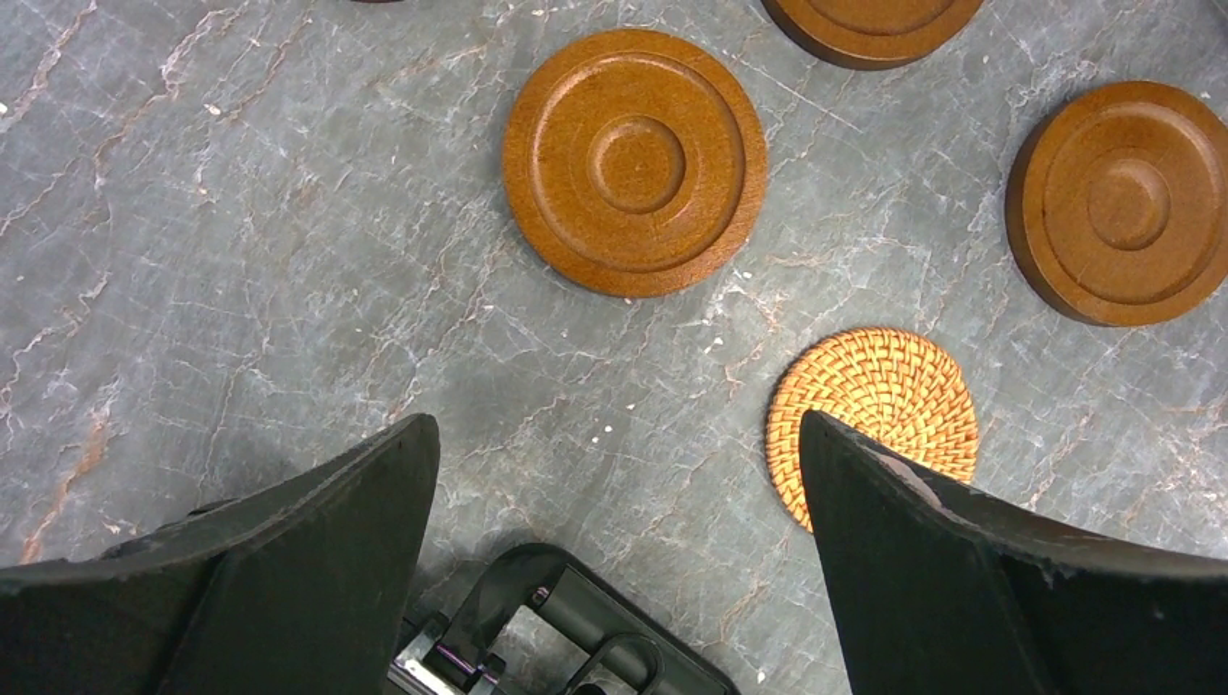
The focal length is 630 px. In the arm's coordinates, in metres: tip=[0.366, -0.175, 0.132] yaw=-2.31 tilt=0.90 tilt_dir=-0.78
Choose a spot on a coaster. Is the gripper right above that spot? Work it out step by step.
Coaster: at (633, 144)
Spot straight below the gripper: (604, 395)
Offset right in the picture ≈ 0.012 m
Offset up in the picture ≈ 0.106 m
Picture right, in the arm's axes = (cos(yaw), sin(yaw)) = (cos(-2.31), sin(-2.31)) = (-0.674, -0.739)
Picture up, in the arm's axes = (-sin(yaw), cos(yaw)) = (0.739, -0.674)
Move = offset right * picture right + offset up * picture up = 0.012 * (-0.674, -0.739) + 0.106 * (0.739, -0.674) = (0.070, -0.080) m
Target = tip + move = (0.366, -0.175) + (0.070, -0.080) = (0.436, -0.255) m
Distance to move = sqrt(0.070^2 + (-0.080)^2) = 0.106 m
Lined up (within 0.02 m)? 0.106 >= 0.02, so no
